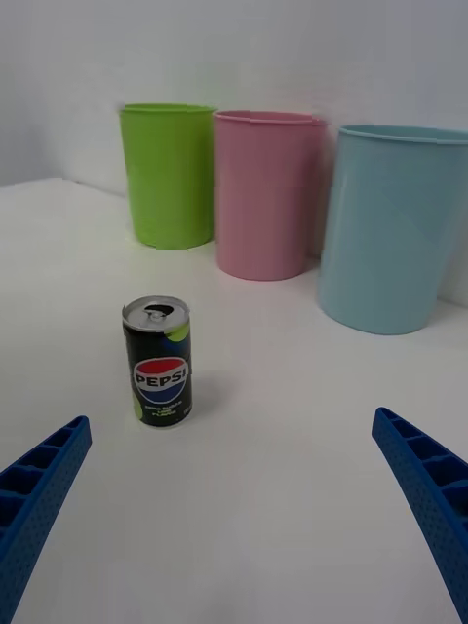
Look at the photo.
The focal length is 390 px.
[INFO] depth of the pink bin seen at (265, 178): 51 cm
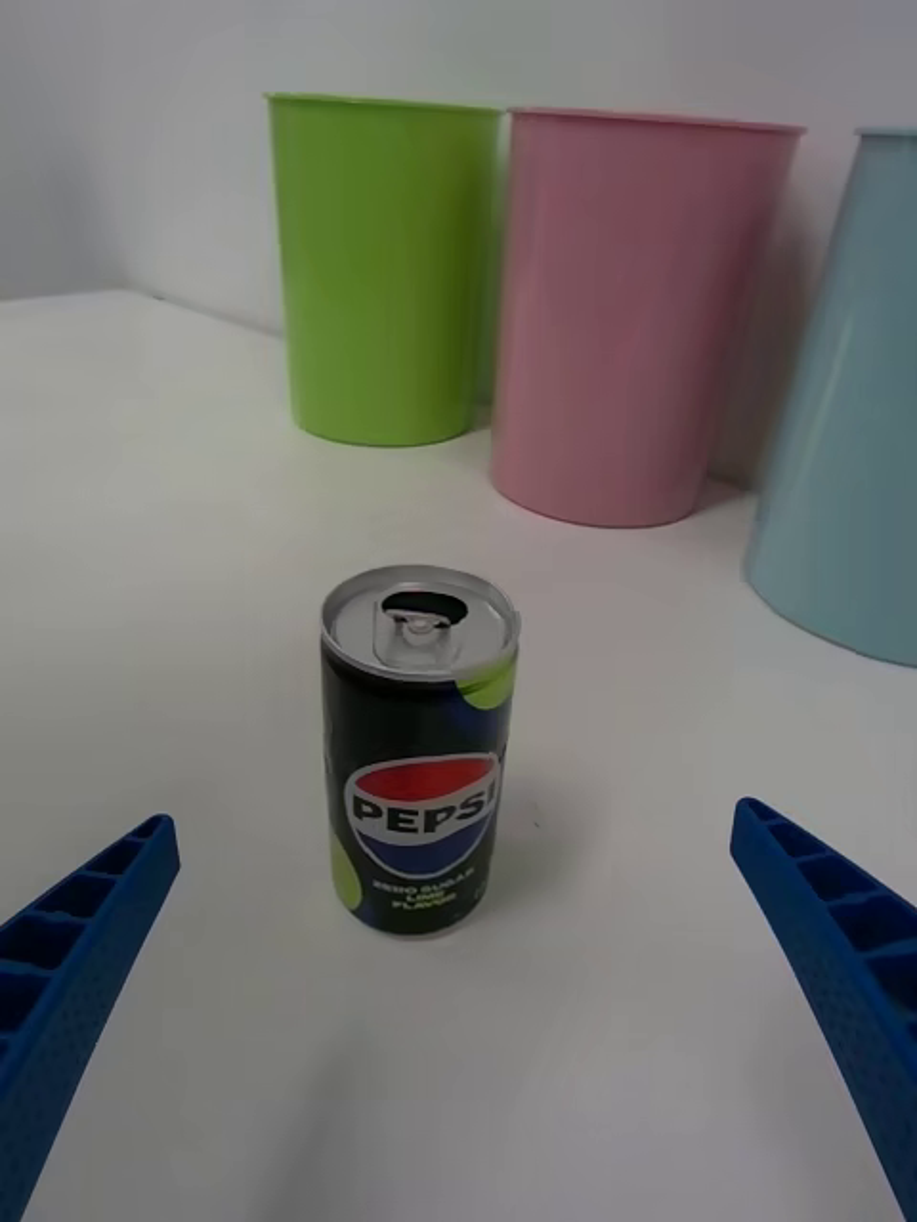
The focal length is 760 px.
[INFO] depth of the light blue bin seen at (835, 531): 36 cm
